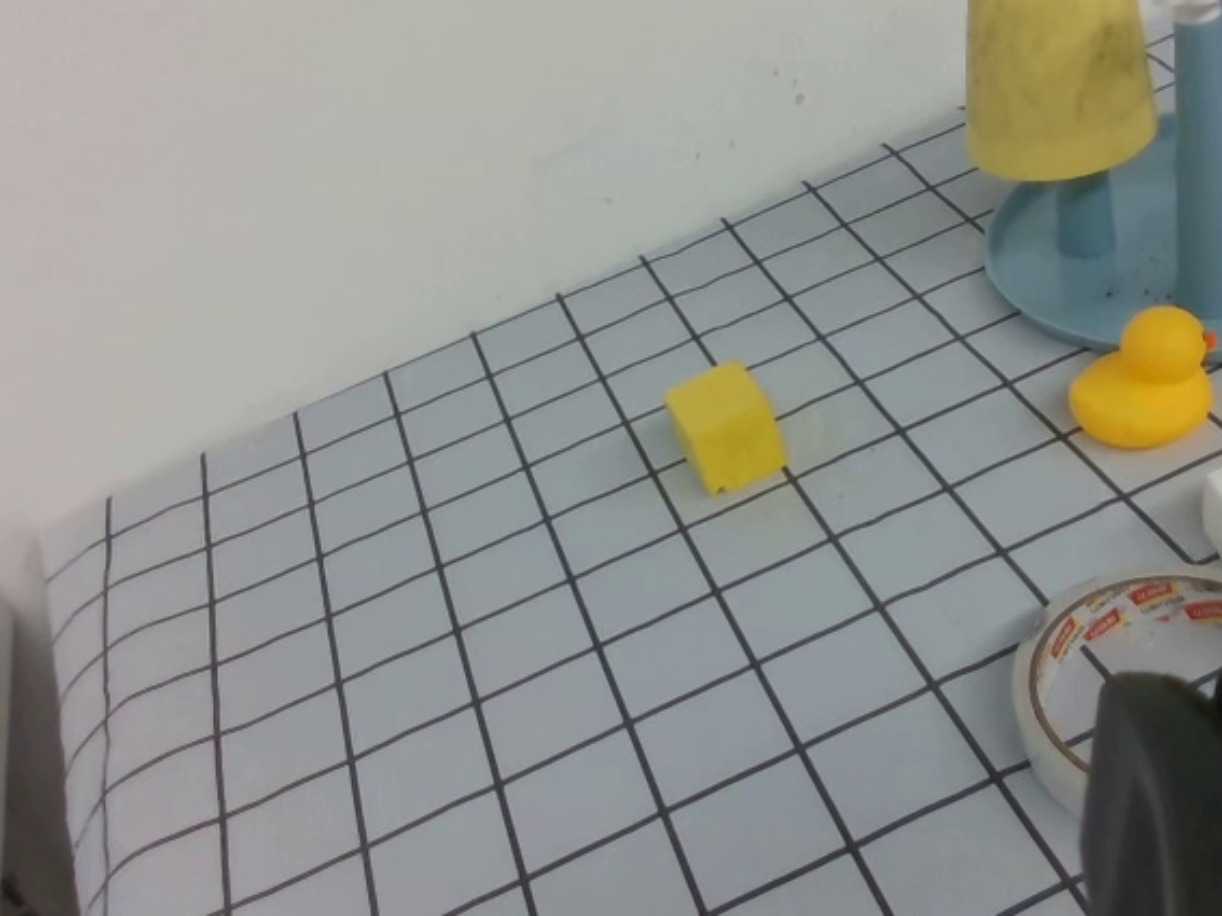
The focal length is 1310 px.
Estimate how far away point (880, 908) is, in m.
0.376
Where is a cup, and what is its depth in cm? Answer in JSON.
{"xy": [1054, 44], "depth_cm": 50.9}
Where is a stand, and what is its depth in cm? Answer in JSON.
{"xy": [1207, 270], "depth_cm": 52.0}
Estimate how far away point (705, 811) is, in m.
0.417
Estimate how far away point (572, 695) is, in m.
0.470
